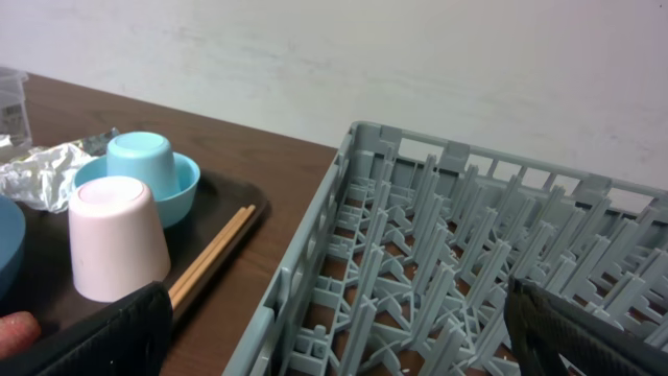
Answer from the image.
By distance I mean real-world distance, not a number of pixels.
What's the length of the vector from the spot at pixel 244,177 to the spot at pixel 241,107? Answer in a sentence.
A string stretched from the spot at pixel 244,177 to the spot at pixel 241,107 would measure 8 inches.
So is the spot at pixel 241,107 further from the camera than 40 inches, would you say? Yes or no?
no
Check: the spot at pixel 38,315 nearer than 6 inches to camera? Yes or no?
no
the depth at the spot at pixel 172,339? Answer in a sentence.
The camera sees the spot at pixel 172,339 at a depth of 10 inches.
